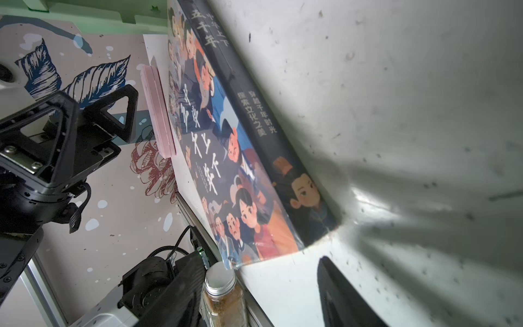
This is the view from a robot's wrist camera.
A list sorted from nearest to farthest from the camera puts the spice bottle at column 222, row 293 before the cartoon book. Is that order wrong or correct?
wrong
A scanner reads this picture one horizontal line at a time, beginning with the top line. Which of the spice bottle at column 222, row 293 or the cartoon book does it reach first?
the cartoon book
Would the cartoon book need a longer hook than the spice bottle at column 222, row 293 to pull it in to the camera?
no
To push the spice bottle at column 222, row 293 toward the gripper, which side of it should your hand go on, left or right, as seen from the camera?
left
